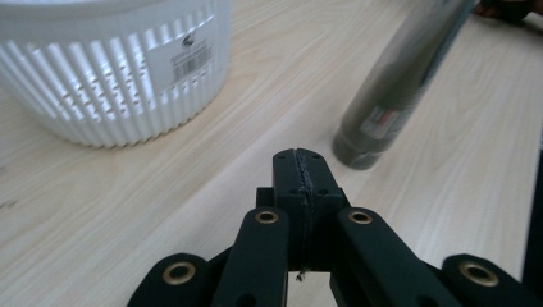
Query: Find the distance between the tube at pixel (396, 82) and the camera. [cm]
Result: 14.9
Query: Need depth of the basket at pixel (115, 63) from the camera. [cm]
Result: 13.4
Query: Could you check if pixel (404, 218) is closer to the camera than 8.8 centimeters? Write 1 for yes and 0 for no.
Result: 0
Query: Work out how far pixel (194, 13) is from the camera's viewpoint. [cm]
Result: 14.6
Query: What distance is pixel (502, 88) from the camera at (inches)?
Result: 11.3
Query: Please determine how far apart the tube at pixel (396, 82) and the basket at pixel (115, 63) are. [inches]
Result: 5.7
